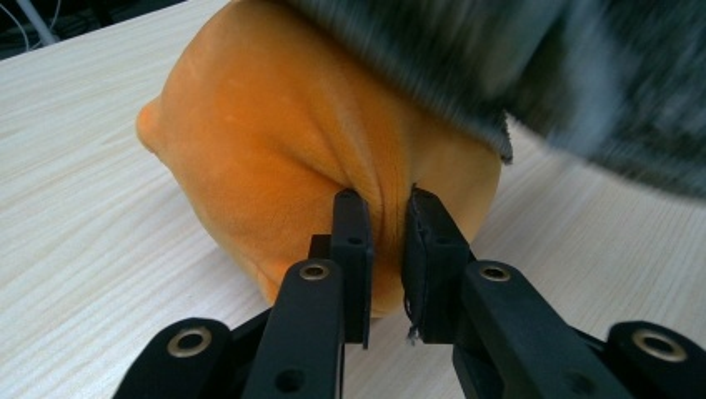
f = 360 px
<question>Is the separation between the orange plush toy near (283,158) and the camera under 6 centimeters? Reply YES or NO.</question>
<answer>NO</answer>
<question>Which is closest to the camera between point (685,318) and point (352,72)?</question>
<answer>point (352,72)</answer>
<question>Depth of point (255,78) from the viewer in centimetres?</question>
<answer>11.5 centimeters</answer>
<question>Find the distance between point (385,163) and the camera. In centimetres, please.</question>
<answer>9.6 centimeters</answer>
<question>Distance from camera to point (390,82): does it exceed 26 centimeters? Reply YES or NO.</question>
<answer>NO</answer>
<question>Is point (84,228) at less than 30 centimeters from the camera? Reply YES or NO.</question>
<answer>YES</answer>
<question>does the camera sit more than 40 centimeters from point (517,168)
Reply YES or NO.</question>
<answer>NO</answer>
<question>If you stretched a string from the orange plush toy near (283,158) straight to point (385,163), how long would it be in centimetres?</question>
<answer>2.9 centimeters</answer>
